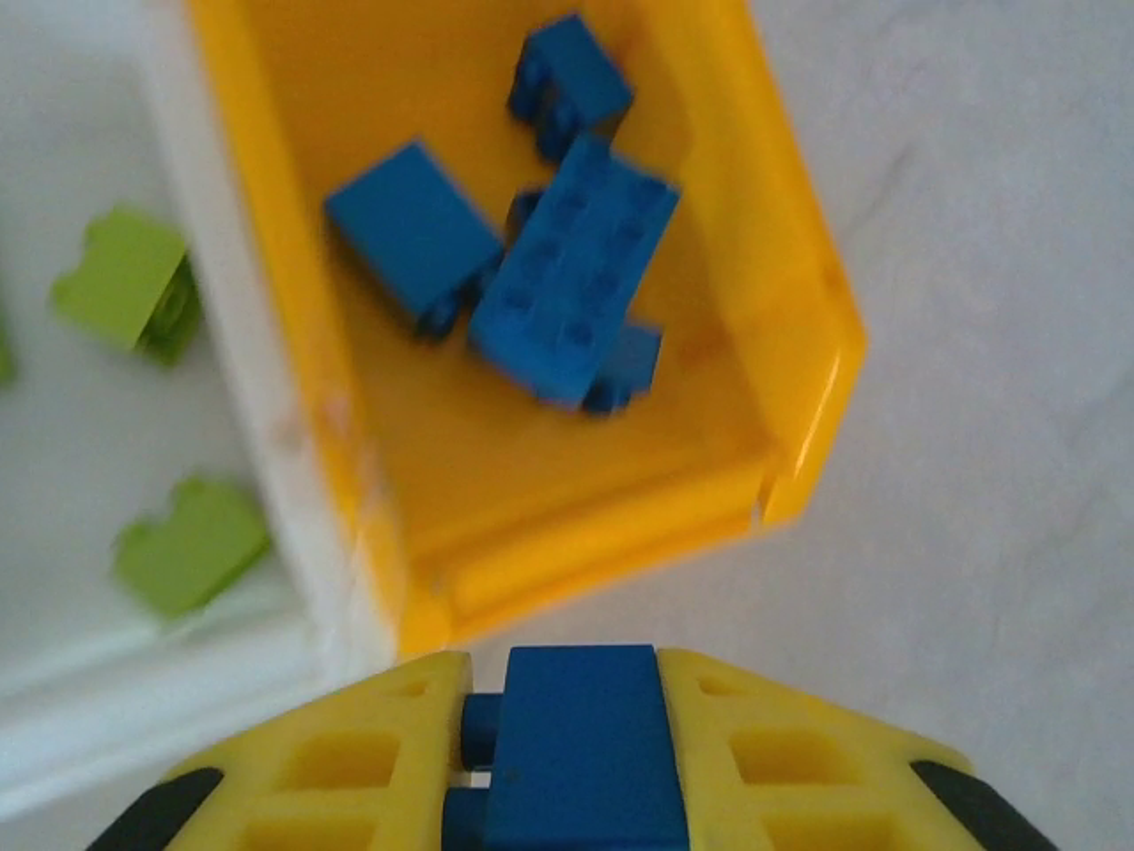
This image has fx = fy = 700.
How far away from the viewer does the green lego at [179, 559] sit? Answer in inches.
roughly 6.3 inches

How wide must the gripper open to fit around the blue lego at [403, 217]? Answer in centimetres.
roughly 4.1 centimetres

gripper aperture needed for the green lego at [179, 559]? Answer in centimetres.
roughly 2.1 centimetres

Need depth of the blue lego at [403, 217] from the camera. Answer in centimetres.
roughly 17.9 centimetres

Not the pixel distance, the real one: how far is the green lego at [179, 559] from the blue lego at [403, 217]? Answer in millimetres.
roughly 99 millimetres

